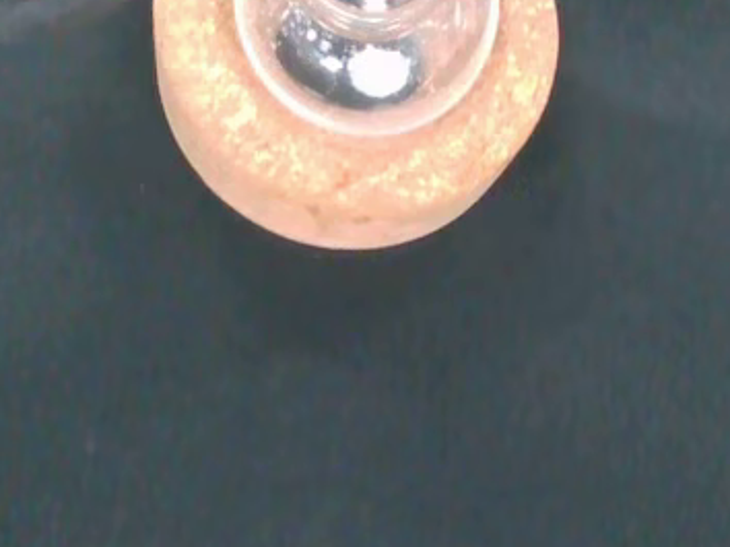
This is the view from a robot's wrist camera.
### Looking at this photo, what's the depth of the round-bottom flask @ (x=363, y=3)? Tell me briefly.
Roughly 22.3 cm.

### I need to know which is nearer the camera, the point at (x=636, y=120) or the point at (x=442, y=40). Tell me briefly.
The point at (x=442, y=40) is closer.

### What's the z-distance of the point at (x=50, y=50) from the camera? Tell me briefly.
It's about 26.3 cm away.

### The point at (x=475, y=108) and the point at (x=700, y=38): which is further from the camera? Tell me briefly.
The point at (x=700, y=38), by depth.

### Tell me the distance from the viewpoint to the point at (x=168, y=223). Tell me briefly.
Roughly 26.0 cm from the viewpoint.

